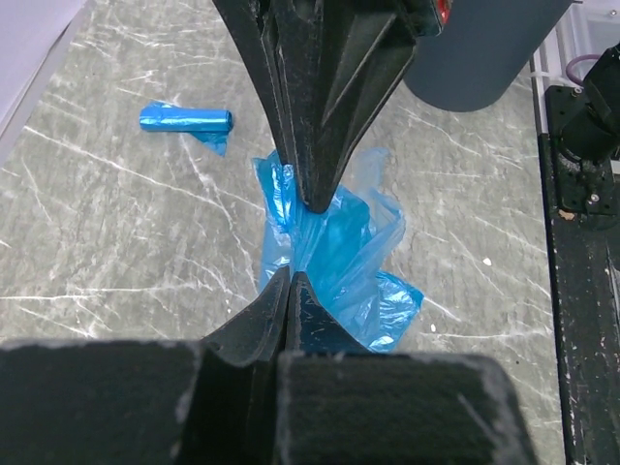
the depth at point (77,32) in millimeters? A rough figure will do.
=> 591 millimeters
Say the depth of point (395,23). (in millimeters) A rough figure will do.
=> 138 millimeters
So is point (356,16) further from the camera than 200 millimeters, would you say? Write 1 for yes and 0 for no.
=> 0
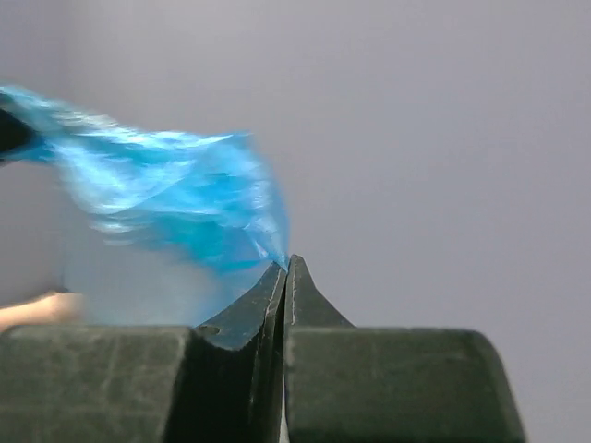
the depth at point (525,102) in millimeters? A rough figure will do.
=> 371 millimeters
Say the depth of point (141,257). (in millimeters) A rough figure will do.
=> 764 millimeters
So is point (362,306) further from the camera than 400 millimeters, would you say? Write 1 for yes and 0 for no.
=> 1
